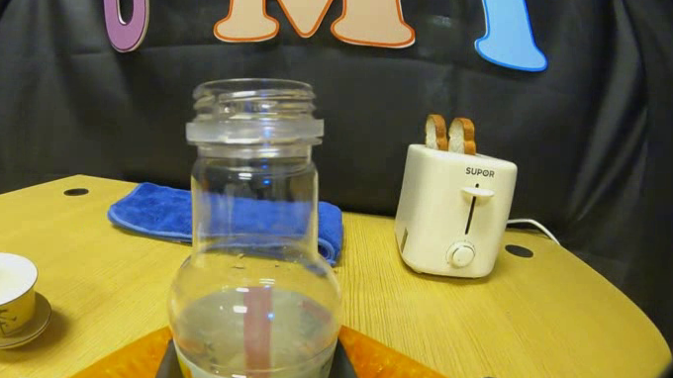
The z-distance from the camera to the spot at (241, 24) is 0.491 m.
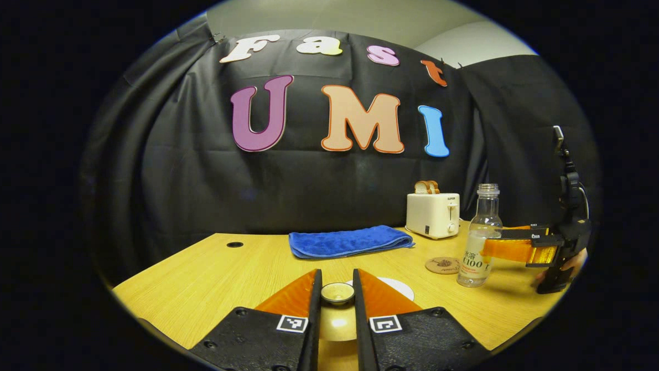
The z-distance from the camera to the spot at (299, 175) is 0.601 m.
